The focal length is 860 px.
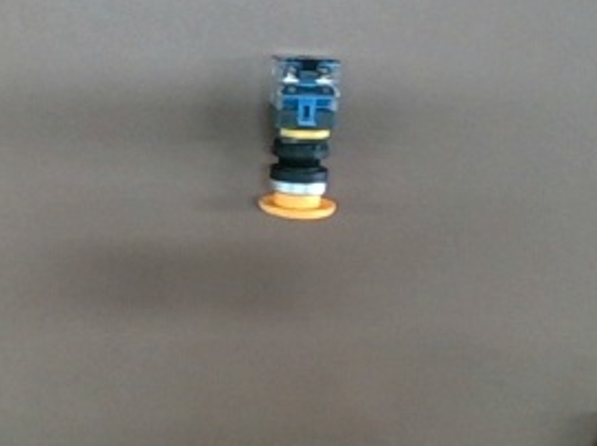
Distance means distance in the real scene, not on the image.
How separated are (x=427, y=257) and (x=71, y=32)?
22.5cm

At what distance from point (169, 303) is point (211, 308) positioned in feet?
0.076

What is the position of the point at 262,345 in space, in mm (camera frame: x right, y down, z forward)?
(-22, 68, 484)

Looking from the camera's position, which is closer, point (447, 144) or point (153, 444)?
point (447, 144)

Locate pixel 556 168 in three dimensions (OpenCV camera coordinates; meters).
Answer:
(0.134, -0.029, 0.473)

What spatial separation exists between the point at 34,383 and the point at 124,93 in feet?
0.571

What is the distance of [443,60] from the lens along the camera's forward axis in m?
0.451

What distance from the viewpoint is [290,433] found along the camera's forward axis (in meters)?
0.500

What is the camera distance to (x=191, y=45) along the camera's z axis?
17.14 inches

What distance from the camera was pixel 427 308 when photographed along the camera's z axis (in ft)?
1.597

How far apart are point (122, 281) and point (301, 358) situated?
10.9cm

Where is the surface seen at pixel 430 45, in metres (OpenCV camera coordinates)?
(0.066, -0.092, 0.448)

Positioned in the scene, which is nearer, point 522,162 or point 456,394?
point 522,162

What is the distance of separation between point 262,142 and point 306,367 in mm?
131

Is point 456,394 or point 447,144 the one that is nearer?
point 447,144

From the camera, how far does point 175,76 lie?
0.439m

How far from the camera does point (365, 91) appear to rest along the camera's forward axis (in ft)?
1.481

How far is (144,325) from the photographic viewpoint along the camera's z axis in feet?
1.554

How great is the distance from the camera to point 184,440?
0.495 m

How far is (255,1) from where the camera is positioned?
17.05 inches

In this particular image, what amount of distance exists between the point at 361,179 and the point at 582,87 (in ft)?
0.402
